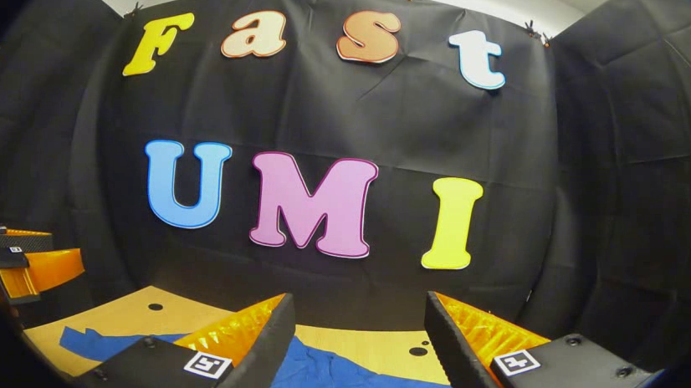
| the wooden table at <397, 350>-the spot at pixel <356, 308> closer to camera | The wooden table at <397, 350>. |
| lens-to-spot at pixel <505, 79> distance | 31.0 inches. |
| the spot at pixel <553, 211> distance from lens | 29.4 inches. |
| measured depth of the spot at pixel <321, 190> | 28.6 inches. |
| the spot at pixel <253, 252> depth | 29.7 inches. |
| the spot at pixel <483, 235> camera distance | 29.4 inches. |
| viewer distance to the spot at pixel <510, 75> | 31.1 inches. |
